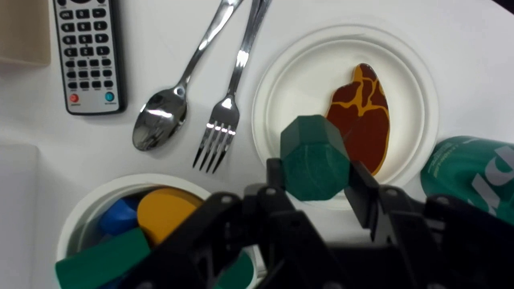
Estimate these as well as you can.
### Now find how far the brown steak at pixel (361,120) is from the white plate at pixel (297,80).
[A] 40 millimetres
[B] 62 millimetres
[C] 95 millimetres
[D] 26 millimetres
B

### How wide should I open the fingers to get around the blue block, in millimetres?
28 millimetres

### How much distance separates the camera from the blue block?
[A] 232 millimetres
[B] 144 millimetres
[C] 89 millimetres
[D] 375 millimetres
A

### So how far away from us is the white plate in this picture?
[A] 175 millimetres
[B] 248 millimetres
B

